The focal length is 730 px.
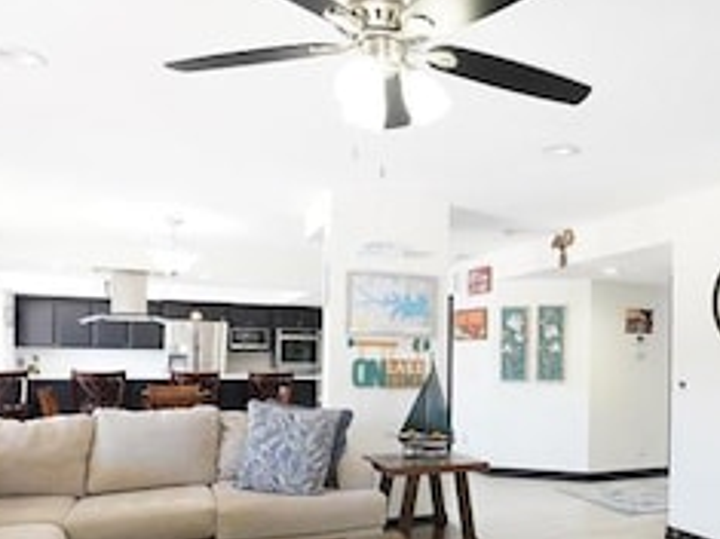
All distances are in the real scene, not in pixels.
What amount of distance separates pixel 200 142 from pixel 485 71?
2.44 metres

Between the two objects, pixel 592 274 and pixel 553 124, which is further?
pixel 592 274

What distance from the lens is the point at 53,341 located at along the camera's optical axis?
10.2m

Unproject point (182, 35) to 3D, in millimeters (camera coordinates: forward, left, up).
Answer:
(3056, 546, 786)

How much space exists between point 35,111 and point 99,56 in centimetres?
95

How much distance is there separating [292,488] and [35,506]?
1162mm

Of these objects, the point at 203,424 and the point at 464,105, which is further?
the point at 203,424

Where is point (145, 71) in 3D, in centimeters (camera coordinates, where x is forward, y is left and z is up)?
(348, 76, 74)

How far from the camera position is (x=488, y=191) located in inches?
194

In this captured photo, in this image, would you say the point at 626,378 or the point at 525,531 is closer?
the point at 525,531

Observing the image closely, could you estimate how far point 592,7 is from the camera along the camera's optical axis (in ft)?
7.99

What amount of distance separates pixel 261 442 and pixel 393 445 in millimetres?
1127

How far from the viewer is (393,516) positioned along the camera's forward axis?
5031 millimetres

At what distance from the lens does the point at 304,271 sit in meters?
8.62

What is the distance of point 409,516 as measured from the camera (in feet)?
14.4

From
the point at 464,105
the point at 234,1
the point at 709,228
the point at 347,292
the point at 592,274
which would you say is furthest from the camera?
the point at 592,274

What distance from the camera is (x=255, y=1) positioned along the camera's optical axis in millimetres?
2728

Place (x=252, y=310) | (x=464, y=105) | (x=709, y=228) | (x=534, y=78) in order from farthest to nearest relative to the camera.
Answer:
(x=252, y=310), (x=709, y=228), (x=464, y=105), (x=534, y=78)

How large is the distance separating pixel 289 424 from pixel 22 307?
6823 millimetres

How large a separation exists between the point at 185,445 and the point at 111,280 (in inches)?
178

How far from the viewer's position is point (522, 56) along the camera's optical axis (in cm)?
286

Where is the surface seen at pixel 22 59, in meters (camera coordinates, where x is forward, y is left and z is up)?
(3.48, 1.19, 0.75)

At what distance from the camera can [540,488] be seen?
21.0 ft
